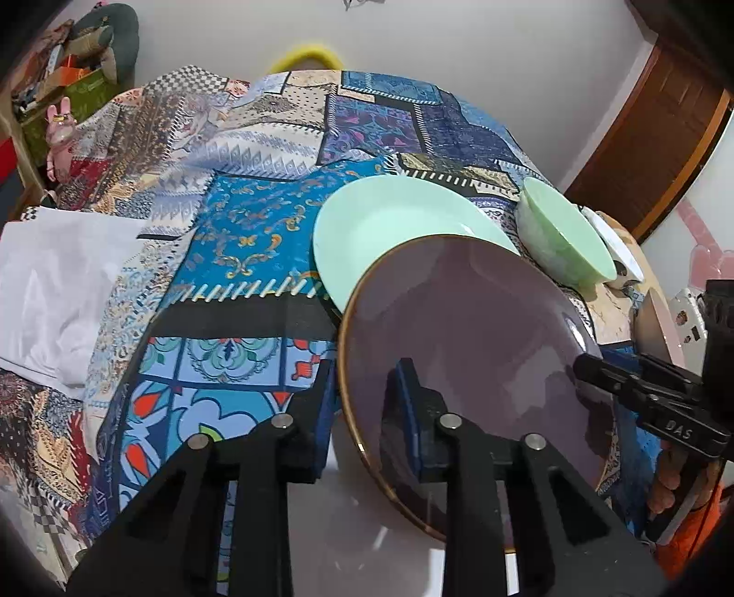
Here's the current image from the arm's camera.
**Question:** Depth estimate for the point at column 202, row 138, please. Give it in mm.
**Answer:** 475 mm.

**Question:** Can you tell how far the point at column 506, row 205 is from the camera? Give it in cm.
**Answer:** The depth is 28 cm.

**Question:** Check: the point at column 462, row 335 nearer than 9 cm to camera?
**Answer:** no

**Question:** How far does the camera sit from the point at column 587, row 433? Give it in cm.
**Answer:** Maybe 13 cm.

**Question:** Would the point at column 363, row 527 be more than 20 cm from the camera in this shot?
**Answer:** no

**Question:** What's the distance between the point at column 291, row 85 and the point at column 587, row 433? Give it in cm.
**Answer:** They're about 76 cm apart.

